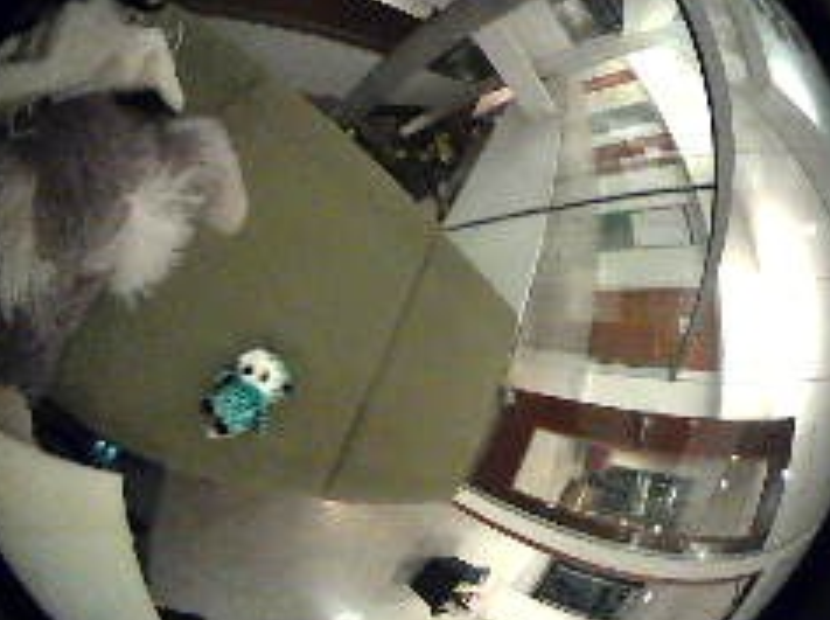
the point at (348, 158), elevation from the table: 0.0 cm
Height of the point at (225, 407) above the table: 6.8 cm
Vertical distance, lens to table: 48.1 cm
